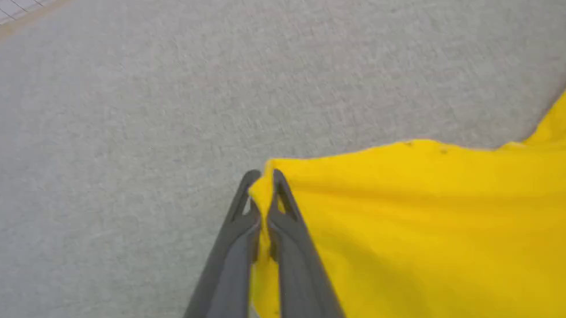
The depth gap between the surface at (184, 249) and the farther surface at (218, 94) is 2.3cm.
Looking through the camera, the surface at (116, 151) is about 16.7cm away.
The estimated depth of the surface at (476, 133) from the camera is 13.9cm.
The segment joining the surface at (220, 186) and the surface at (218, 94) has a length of 5.7cm.
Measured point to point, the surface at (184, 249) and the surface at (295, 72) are 11.6cm apart.
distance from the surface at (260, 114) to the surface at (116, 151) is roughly 9.5cm
